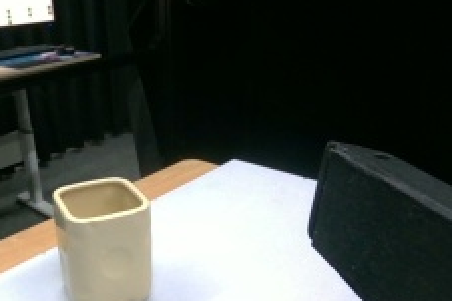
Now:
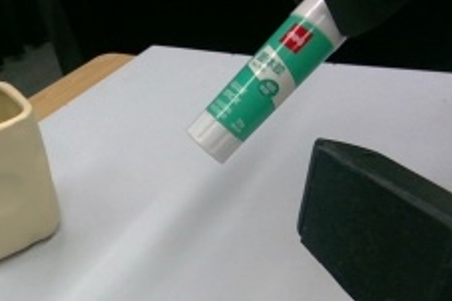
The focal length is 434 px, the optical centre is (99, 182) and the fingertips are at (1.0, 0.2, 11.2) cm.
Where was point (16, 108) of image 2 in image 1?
[136, 201]
